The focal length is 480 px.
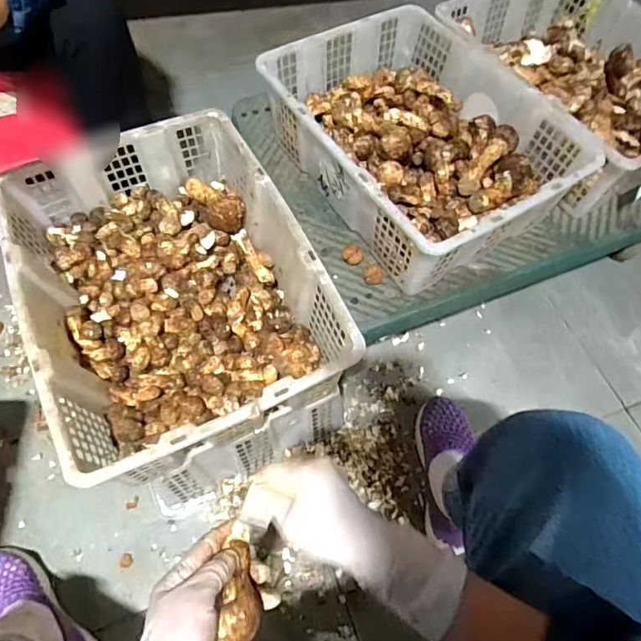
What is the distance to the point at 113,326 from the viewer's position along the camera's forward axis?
700mm

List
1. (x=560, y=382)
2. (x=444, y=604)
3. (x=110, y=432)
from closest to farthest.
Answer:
(x=444, y=604), (x=110, y=432), (x=560, y=382)

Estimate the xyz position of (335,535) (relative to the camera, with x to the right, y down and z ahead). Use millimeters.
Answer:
(11, 159, 362)

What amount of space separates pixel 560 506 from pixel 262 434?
1.371 ft

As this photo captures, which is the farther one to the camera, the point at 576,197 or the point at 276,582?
the point at 576,197

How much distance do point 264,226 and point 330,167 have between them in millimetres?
140

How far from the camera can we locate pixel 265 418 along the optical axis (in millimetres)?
685

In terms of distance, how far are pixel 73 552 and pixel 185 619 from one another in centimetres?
53.3

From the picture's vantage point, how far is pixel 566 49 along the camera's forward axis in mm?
877

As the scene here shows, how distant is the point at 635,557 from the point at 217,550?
0.31 m

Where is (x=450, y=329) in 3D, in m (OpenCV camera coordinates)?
(0.252, 0.016, 0.940)

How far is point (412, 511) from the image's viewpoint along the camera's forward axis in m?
0.79

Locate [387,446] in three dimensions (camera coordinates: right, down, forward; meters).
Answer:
(0.114, 0.214, 0.830)

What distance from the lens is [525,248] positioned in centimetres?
82.1

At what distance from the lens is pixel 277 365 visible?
65.0cm

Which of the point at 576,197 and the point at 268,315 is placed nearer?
the point at 268,315

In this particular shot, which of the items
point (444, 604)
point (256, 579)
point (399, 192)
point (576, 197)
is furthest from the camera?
point (576, 197)

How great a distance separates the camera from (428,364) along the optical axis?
2.975 ft

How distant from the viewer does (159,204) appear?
29.78 inches

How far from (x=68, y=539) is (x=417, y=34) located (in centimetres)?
104.0

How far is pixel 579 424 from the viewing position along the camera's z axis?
1.279 ft

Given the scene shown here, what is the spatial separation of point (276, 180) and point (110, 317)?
37.2 cm
